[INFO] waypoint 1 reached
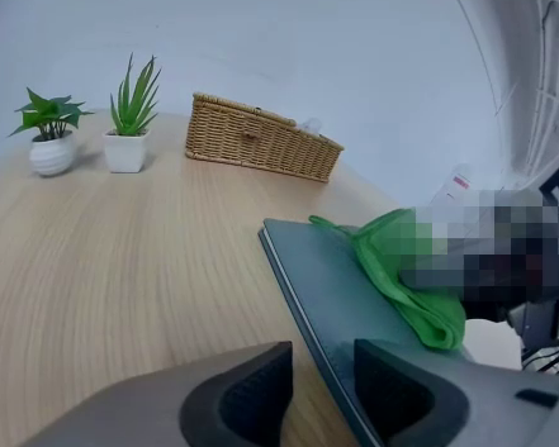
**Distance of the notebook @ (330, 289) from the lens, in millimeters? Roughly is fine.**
144 mm.

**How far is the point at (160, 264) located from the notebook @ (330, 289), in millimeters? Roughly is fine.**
132 mm.

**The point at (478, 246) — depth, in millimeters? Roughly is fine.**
102 mm.

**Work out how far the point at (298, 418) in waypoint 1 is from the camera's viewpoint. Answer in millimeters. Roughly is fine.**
70 mm.

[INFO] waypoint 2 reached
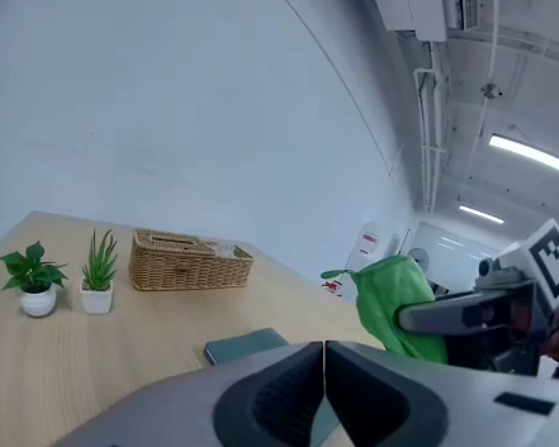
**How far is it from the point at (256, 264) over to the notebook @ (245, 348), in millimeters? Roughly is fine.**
524 mm.

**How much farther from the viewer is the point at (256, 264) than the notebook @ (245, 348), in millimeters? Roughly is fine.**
521 mm.

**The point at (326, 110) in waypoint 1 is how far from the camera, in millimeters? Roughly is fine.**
857 mm.

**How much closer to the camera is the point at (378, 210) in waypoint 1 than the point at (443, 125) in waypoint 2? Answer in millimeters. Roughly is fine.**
1501 mm.

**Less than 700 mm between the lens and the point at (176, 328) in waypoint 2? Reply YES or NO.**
YES.

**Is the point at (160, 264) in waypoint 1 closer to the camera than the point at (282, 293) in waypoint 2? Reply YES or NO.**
YES.

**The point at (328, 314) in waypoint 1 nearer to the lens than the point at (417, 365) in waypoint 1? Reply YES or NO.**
NO.

